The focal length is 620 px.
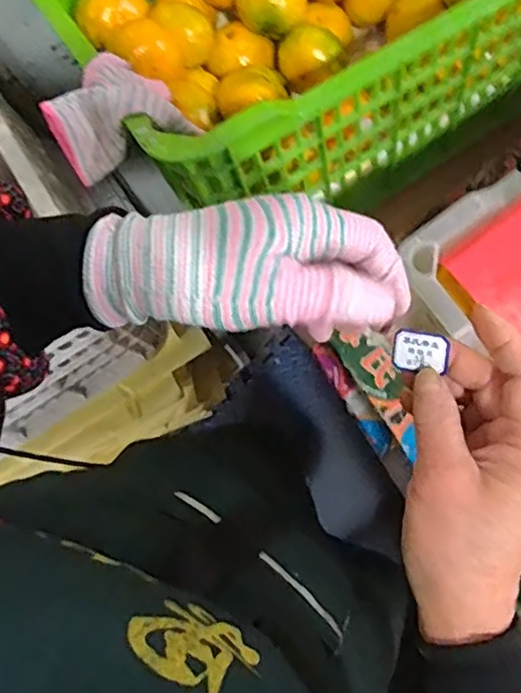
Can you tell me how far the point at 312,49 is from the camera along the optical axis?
1.844ft

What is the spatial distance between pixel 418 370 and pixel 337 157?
291mm

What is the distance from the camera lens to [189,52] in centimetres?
59.7

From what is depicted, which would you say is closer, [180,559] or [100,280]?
[100,280]

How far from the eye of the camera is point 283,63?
579 mm

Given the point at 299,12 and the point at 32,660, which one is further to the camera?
the point at 299,12

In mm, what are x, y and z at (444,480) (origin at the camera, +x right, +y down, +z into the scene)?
(80, 57, 265)

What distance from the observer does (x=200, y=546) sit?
35.3 centimetres

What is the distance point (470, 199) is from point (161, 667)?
32.4 cm

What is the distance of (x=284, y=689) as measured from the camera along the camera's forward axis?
9.53 inches

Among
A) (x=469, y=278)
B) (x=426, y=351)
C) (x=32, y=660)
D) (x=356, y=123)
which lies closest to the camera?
(x=32, y=660)

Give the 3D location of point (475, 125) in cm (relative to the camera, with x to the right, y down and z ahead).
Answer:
(23.1, -23.6, 62.9)

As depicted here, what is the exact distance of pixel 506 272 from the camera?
38.9 centimetres

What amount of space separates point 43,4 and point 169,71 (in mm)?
132

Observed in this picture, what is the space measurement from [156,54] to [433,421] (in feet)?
1.464

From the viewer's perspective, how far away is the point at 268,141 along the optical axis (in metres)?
0.451

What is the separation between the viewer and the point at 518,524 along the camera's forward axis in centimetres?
25.9

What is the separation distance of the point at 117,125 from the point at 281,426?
95.5 cm

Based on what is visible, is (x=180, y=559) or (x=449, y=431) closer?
(x=449, y=431)

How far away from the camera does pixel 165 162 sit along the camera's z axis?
1.380 ft

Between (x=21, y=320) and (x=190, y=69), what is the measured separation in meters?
0.328

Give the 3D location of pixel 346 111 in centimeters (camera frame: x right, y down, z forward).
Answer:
(6.9, -18.6, 47.6)

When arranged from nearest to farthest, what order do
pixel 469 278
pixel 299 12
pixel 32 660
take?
pixel 32 660 → pixel 469 278 → pixel 299 12
